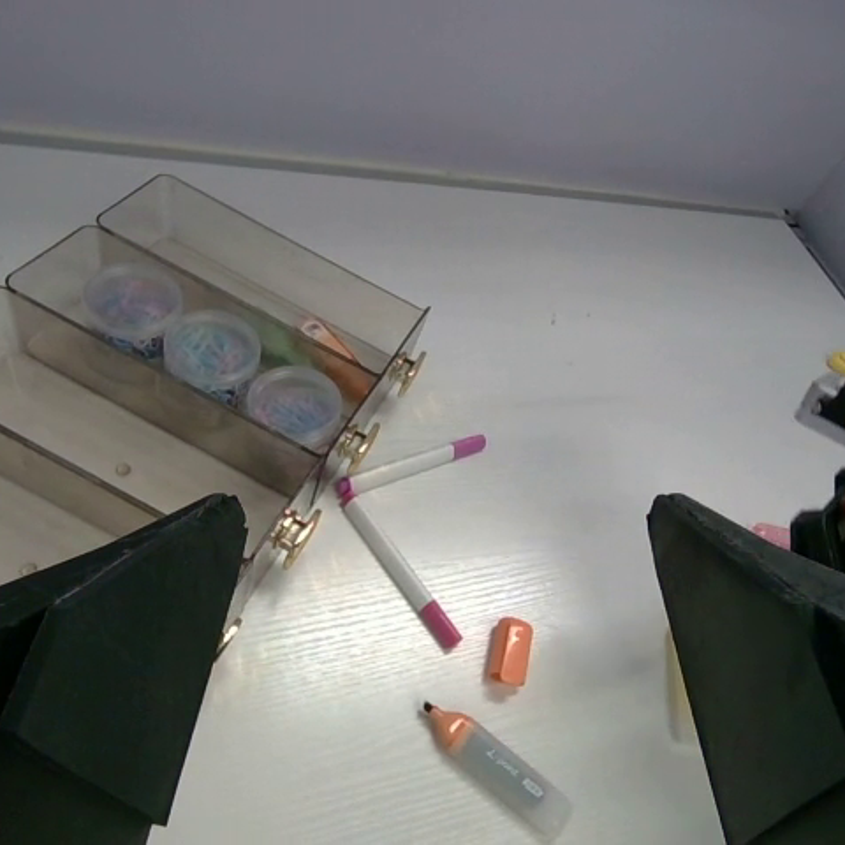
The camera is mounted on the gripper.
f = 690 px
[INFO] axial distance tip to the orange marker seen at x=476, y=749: 0.025 metres
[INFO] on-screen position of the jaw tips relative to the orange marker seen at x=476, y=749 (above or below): above
